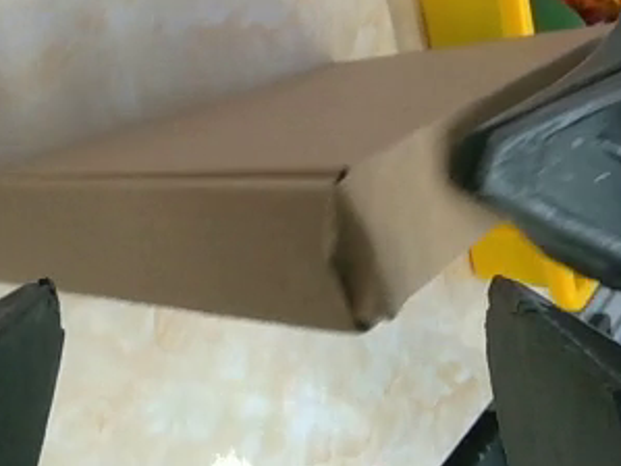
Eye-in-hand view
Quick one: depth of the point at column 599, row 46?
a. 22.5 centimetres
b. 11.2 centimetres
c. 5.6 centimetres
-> a
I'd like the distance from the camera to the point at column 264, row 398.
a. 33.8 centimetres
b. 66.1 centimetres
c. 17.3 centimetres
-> a
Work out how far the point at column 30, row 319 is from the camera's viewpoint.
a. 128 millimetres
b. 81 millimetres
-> a
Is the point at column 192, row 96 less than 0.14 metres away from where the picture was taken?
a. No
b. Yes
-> a
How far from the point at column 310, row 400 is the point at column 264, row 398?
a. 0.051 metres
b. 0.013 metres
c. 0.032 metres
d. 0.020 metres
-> c
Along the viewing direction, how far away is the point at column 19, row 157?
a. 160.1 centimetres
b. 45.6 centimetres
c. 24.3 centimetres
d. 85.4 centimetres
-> c
